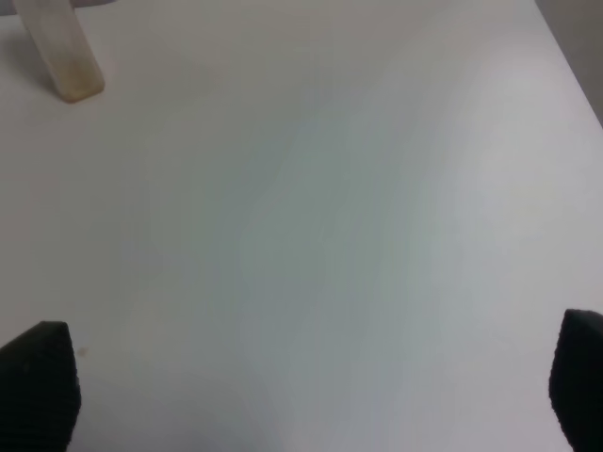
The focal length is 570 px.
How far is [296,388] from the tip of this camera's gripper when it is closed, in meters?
0.281

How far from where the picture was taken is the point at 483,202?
49.0 cm

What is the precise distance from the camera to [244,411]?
37.9 centimetres

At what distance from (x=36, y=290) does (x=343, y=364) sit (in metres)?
0.236

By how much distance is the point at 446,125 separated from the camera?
549 mm

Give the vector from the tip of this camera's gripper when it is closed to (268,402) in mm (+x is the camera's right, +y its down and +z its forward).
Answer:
(-25, 87, 263)

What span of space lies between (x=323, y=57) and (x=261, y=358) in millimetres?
347

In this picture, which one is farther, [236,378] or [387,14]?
[387,14]

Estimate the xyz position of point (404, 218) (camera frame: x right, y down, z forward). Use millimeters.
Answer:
(84, -7, 479)

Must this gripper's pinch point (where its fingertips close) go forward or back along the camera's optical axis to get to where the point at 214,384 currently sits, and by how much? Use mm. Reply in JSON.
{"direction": "forward", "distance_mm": 270}

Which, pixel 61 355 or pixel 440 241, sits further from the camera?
pixel 440 241

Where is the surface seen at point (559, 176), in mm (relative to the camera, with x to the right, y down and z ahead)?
(225, -44, 509)

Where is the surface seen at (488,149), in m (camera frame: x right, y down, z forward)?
(0.170, -0.071, 0.530)

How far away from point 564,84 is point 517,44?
0.244ft

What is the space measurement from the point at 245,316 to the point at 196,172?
0.153m

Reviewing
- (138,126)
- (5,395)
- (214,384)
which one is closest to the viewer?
(5,395)

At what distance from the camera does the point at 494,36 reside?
0.636 metres

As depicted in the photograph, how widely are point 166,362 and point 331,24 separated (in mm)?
426

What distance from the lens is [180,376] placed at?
0.394 meters

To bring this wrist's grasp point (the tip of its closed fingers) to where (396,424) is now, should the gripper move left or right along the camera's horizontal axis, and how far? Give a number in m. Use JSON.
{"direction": "right", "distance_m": 0.058}

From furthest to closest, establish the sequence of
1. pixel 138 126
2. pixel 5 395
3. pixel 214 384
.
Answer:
pixel 138 126 > pixel 214 384 > pixel 5 395

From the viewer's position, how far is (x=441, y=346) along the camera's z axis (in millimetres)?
409

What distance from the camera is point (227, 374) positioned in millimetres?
395

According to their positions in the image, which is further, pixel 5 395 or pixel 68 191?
pixel 68 191

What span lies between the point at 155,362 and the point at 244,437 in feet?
0.270

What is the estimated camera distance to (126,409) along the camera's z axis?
0.380 m

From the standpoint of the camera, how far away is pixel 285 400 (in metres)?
0.384
